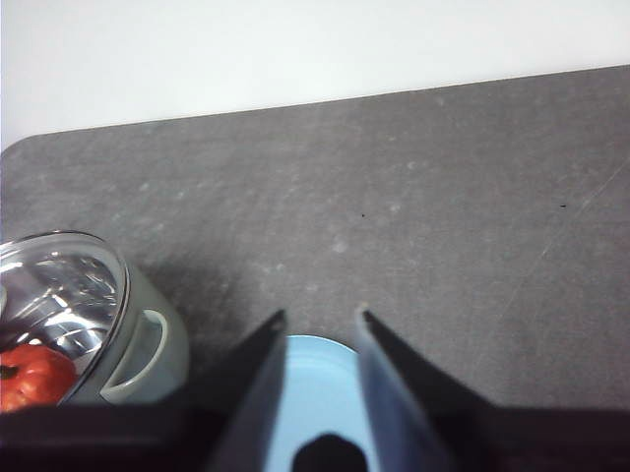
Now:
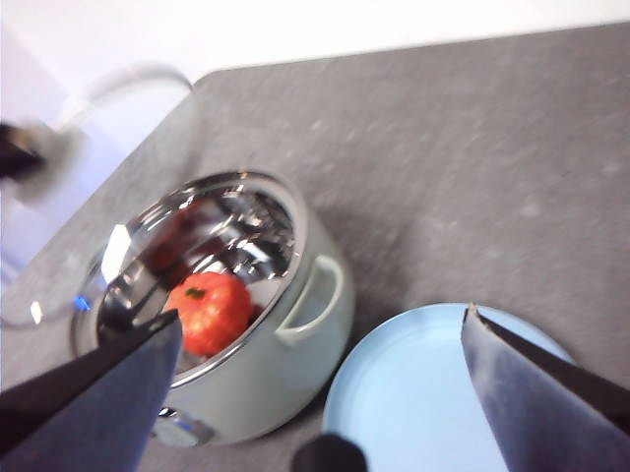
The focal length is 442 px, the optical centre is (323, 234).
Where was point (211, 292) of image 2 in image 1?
[25, 368]
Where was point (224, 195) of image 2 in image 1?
[39, 262]
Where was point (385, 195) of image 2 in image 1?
[217, 247]
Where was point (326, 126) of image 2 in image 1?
[155, 186]
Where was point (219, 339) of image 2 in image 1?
hidden
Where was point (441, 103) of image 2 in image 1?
[262, 161]
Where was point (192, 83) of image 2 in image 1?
[3, 151]
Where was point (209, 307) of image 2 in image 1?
[24, 384]
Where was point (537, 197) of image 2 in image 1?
[344, 235]
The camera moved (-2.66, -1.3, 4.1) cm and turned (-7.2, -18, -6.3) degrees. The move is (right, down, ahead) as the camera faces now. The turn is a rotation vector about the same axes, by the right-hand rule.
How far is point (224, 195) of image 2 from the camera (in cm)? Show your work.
Same point in image 1: (39, 262)
Lens distortion: small
Without the rotation = (39, 262) rotated by (7.2, 18, 6.3) degrees = (208, 186)
Disparity in x = 208 − 224 = -16 px
Pixels from centre = 208 − 323 = -115 px
Depth = (focal length × move right − pixels from centre × move ahead) ÷ disparity = (442 × (-2.66) − (-115) × 4.1) ÷ (-16) = (-1175.72 − (-471.5)) ÷ (-16) = -704.22 ÷ (-16) = 44.0 cm
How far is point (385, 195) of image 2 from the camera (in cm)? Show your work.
Same point in image 1: (217, 247)
Lens distortion: small
Without the rotation = (217, 247) rotated by (7.2, 18, 6.3) degrees = (360, 187)
Disparity in x = 360 − 385 = -25 px
Pixels from centre = 360 − 323 = 37 px
Depth = (focal length × move right − pixels from centre × move ahead) ÷ disparity = (442 × (-2.66) − 37 × 4.1) ÷ (-25) = (-1175.72 − 151.7) ÷ (-25) = -1327.42 ÷ (-25) = 53.1 cm
